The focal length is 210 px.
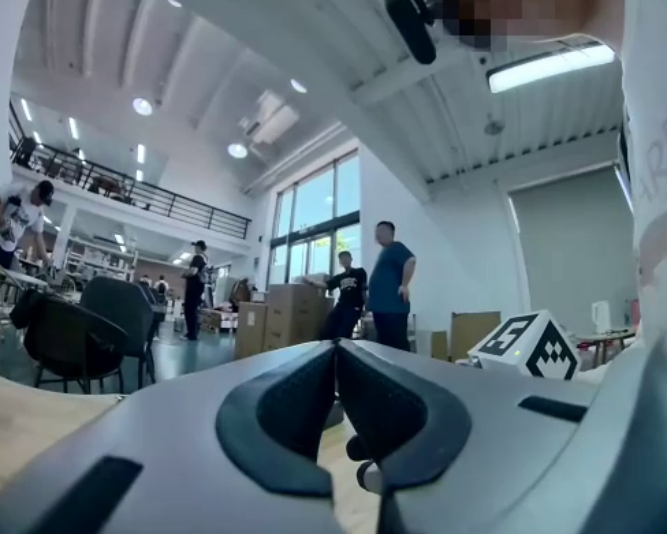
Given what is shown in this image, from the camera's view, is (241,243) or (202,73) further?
(241,243)

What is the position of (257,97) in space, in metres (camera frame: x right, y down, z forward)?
(-1.718, -3.783, 3.549)

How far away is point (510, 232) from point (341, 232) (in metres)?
2.995

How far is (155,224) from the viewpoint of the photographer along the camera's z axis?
3998 mm

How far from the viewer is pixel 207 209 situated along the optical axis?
4960 mm

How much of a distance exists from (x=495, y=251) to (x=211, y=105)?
6430 mm

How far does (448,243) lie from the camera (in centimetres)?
274.0

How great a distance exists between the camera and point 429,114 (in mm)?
1616

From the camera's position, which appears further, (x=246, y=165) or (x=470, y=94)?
(x=246, y=165)

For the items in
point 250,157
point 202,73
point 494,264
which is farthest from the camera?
point 250,157

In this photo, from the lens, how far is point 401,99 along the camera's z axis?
1.482 metres

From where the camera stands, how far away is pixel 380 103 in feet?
5.077

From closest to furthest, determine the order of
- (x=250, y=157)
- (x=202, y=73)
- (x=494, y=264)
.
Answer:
(x=494, y=264) → (x=202, y=73) → (x=250, y=157)

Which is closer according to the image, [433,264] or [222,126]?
[433,264]

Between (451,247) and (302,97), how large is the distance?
428.0 centimetres

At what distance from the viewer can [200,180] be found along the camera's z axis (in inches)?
190.57

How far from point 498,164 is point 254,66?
184.75 inches

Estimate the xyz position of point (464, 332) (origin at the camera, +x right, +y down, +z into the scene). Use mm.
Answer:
(1620, 856, 2348)

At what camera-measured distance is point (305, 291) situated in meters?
2.497

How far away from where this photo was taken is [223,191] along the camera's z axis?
5310 mm

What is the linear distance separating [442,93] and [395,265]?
1.685m

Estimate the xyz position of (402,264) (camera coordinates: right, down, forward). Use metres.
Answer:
(0.643, -0.017, 1.886)

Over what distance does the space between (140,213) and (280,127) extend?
13.603 ft
